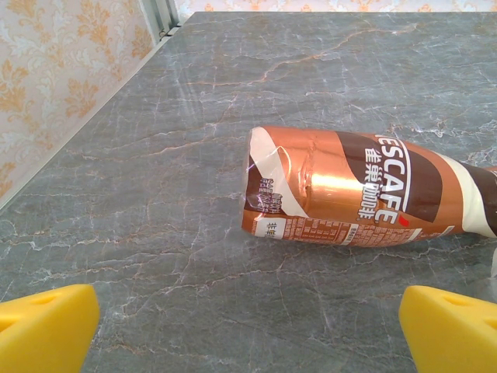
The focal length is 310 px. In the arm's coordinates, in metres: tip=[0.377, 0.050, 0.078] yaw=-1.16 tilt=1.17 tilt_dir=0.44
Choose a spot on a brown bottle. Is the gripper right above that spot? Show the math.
Brown bottle: at (365, 190)
Spot straight below the gripper: (261, 355)
Offset right in the image ≈ 0.051 m
Offset up in the image ≈ 0.052 m
Image right, in the arm's axes = (cos(yaw), sin(yaw)) = (cos(-1.16), sin(-1.16)) = (0.399, -0.917)
Image up, in the arm's axes = (-sin(yaw), cos(yaw)) = (0.917, 0.399)
Move = offset right · image right + offset up · image up = 0.051 · (0.399, -0.917) + 0.052 · (0.917, 0.399) = (0.068, -0.026) m
Goal = tip + move = (0.377, 0.050) + (0.068, -0.026) = (0.445, 0.024) m
Distance to move = √(0.068² + (-0.026)²) = 0.073 m
Lined up (within 0.02 m)? 0.073 ≥ 0.02, so no
